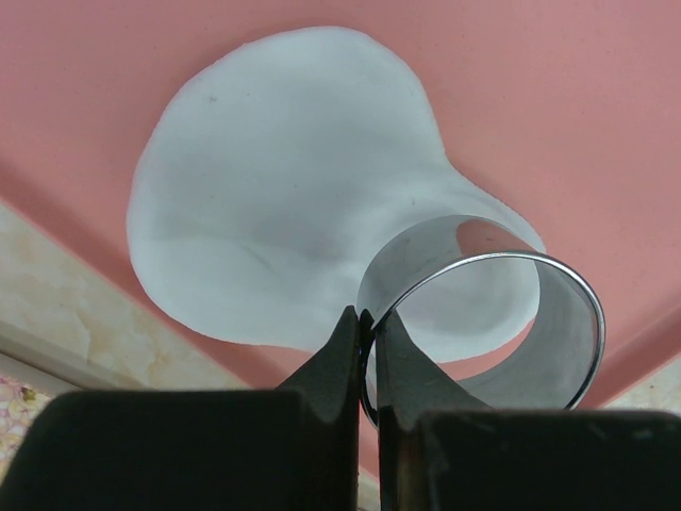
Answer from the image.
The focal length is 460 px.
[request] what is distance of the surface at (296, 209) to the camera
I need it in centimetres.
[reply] around 16.0 cm
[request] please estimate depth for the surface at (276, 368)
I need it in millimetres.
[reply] around 198 mm
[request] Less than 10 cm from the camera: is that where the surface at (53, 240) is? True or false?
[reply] false
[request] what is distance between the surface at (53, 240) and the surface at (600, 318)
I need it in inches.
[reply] around 7.5 in
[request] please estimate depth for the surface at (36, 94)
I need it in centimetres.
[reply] around 16.4 cm
